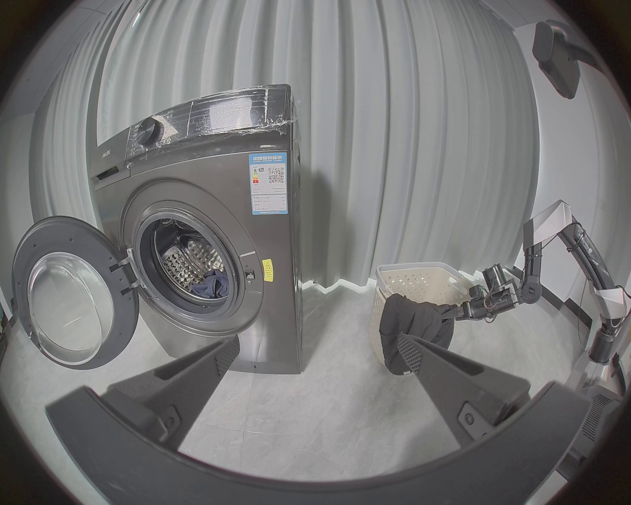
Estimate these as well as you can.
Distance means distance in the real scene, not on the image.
The segment joining the point at (252, 396) and the point at (259, 192) has a length of 663 millimetres.
Taking depth into account, the point at (206, 232) and the point at (410, 142) are 978 millimetres apart.
Ranking the point at (329, 185) and the point at (259, 192) by depth, the farther comes out as the point at (329, 185).
From where the picture was taken, the point at (217, 113) is about 222 millimetres away.
Depth comparison of the point at (310, 118) and the point at (206, 232): the farther is the point at (310, 118).
The point at (252, 396) lies at roughly 477 millimetres from the camera.
